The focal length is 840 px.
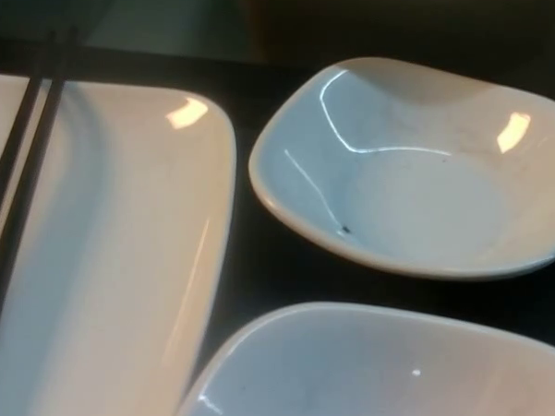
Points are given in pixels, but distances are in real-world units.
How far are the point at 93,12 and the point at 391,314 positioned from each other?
230 millimetres

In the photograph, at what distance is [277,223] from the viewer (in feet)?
1.000

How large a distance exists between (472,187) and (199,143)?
108 mm

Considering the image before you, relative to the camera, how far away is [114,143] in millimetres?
338

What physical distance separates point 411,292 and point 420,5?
0.400 ft

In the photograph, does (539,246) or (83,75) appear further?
(83,75)

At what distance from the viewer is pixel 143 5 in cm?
42.9

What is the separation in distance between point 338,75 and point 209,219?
0.251ft

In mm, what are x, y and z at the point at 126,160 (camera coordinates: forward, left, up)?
(331, 56, 18)

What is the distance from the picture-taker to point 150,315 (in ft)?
0.895

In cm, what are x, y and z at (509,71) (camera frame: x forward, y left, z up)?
(35.6, -10.0, 6.0)

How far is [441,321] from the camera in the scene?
0.228m

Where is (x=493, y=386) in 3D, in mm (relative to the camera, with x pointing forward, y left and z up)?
(226, -59, -50)

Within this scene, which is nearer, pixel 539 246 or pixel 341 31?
pixel 539 246

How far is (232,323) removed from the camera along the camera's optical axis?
270mm

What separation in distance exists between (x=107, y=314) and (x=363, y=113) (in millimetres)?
129

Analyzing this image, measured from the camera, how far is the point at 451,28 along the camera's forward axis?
0.339 m

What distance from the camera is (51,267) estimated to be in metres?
0.290

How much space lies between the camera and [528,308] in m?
0.276

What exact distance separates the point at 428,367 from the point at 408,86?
142 mm
